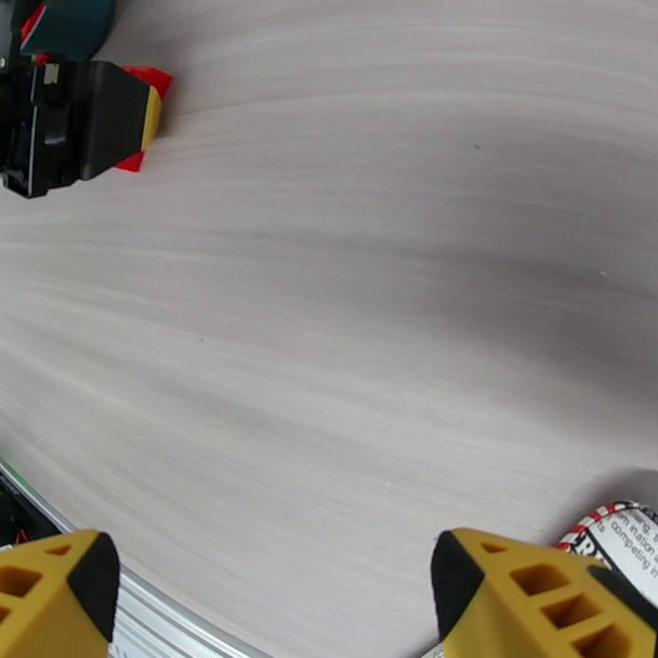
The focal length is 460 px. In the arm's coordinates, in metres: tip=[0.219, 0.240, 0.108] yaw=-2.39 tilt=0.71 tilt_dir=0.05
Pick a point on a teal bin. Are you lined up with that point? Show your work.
Teal bin: at (75, 21)
Where the gripper would land if lowered straight down: (423, 447)
Error right in the picture ≈ -0.201 m
Error up in the picture ≈ 0.258 m
Picture right, in the arm's axes = (cos(yaw), sin(yaw)) = (cos(-2.39), sin(-2.39)) = (-0.731, -0.683)
Picture up, in the arm's axes = (-sin(yaw), cos(yaw)) = (0.683, -0.731)
Move = error right * picture right + error up * picture up = -0.201 * (-0.731, -0.683) + 0.258 * (0.683, -0.731) = (0.323, -0.051) m
Target = tip + move = (0.219, 0.240) + (0.323, -0.051) = (0.542, 0.189) m
Length of the move = sqrt(0.323^2 + (-0.051)^2) = 0.327 m
Lined up (within 0.02 m)? 0.327 >= 0.02, so no
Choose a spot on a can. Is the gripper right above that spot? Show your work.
Can: at (627, 547)
Where the gripper would land if lowered straight down: (423, 447)
Error right in the picture ≈ 0.087 m
Error up in the picture ≈ -0.024 m
Picture right, in the arm's axes = (cos(yaw), sin(yaw)) = (cos(-2.39), sin(-2.39)) = (-0.731, -0.683)
Picture up, in the arm's axes = (-sin(yaw), cos(yaw)) = (0.683, -0.731)
Move = error right * picture right + error up * picture up = 0.087 * (-0.731, -0.683) + (-0.024) * (0.683, -0.731) = (-0.080, -0.042) m
Target = tip + move = (0.219, 0.240) + (-0.080, -0.042) = (0.139, 0.198) m
Length of the move = sqrt((-0.080)^2 + (-0.042)^2) = 0.090 m
Lined up (within 0.02 m)? 0.090 >= 0.02, so no
